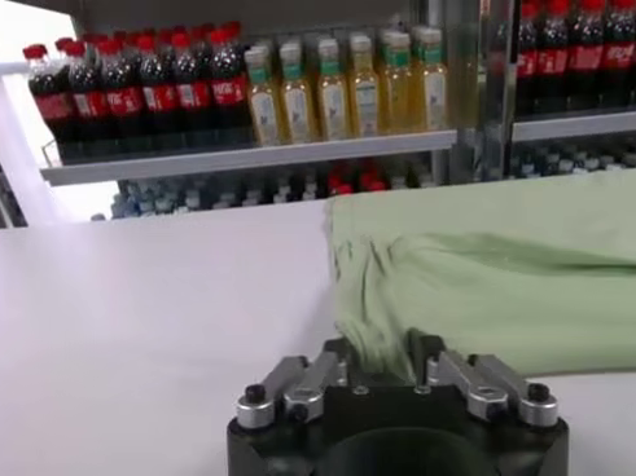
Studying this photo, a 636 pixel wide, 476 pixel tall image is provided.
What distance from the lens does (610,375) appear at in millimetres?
195

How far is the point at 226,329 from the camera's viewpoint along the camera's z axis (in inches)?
10.36

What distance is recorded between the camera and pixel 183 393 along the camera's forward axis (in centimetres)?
22.0

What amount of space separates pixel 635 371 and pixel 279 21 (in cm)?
116.7

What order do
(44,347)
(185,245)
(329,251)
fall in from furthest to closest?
1. (185,245)
2. (329,251)
3. (44,347)

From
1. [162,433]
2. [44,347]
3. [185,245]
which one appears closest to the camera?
[162,433]

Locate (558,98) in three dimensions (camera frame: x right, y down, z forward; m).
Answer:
(0.529, -0.306, 0.894)

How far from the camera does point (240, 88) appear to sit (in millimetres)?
896

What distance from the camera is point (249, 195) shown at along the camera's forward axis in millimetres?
1116

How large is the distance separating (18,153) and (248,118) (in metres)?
1.191

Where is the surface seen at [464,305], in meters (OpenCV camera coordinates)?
(0.090, 0.042, 0.255)

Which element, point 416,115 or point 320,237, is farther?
point 416,115

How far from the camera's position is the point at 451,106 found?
89.9 centimetres

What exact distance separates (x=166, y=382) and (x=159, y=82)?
0.802m

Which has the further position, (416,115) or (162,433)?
(416,115)

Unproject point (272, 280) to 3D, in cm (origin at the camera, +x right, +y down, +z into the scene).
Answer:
(-3.1, 3.0, 30.6)

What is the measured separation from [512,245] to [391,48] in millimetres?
703

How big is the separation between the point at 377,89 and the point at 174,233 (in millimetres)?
637

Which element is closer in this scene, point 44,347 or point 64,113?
point 44,347

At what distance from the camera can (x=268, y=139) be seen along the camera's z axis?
0.935 metres

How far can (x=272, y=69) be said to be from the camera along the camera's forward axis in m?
0.921

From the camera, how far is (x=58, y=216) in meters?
1.731

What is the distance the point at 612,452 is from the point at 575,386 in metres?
0.035
